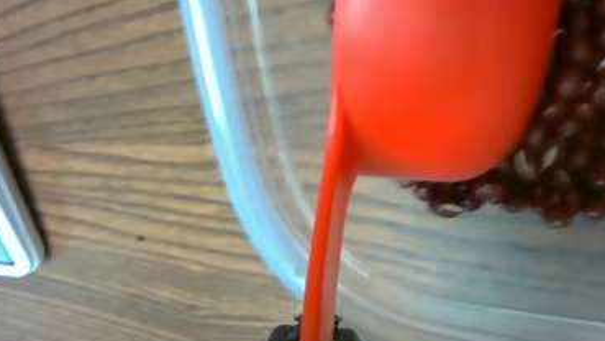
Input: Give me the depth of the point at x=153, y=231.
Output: The depth is 0.228 m.
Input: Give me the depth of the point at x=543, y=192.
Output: The depth is 0.114 m.
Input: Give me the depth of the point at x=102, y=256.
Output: The depth is 0.251 m.
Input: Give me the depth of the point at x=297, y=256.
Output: The depth is 0.193 m.
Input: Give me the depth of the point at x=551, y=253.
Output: The depth is 0.150 m.
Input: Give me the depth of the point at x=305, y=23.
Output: The depth is 0.162 m.
